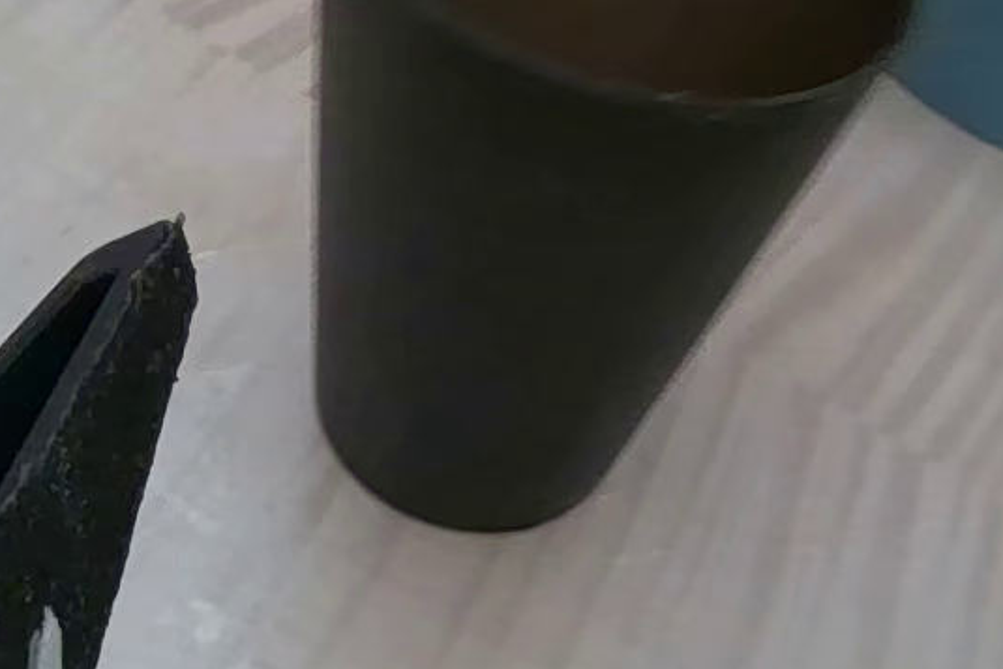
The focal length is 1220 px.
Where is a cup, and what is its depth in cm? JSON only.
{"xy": [553, 128], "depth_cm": 15.2}
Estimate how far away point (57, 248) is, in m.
0.255
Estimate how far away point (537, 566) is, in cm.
23.0
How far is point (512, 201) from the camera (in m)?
0.163
